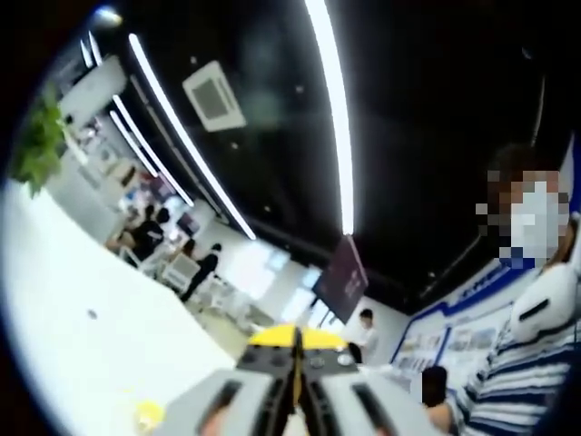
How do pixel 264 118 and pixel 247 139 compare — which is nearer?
pixel 264 118

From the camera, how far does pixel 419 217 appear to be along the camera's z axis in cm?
207.0

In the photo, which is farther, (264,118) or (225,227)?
(225,227)

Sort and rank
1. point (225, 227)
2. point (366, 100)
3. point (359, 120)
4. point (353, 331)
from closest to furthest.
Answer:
point (366, 100) < point (359, 120) < point (353, 331) < point (225, 227)

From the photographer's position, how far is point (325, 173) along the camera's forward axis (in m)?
2.374

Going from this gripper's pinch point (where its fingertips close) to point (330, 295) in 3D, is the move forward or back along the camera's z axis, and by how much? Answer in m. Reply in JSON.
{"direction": "forward", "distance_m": 0.804}

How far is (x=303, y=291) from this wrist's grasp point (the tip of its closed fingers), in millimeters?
4481

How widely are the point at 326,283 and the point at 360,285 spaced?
41.8 cm

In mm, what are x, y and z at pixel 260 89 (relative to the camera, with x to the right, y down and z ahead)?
(-424, -1648, 1615)

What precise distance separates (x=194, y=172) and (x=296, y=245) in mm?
3383

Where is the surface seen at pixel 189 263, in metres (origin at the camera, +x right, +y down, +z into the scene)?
(-1.616, 0.391, 2.481)

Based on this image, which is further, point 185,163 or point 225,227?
point 225,227

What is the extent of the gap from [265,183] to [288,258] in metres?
2.334

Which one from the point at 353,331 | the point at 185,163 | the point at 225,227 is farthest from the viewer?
the point at 225,227

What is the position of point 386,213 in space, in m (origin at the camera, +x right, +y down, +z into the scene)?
(1.186, -0.317, 2.360)

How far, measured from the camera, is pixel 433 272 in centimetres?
262.0

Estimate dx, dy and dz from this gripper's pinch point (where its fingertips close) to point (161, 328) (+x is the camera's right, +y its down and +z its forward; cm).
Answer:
(-50.8, 28.8, 38.9)

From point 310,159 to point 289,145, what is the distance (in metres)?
0.338

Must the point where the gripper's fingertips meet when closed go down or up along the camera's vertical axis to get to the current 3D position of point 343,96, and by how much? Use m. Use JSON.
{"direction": "up", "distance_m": 1.097}

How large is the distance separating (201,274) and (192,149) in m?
2.497

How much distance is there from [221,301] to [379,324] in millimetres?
3324

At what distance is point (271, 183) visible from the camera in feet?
10.137

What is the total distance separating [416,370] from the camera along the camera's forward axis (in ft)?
5.699

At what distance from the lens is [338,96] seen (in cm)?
112.5

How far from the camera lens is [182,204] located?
4.925m

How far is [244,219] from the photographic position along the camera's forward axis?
4.911 metres

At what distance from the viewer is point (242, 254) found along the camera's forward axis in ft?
16.614
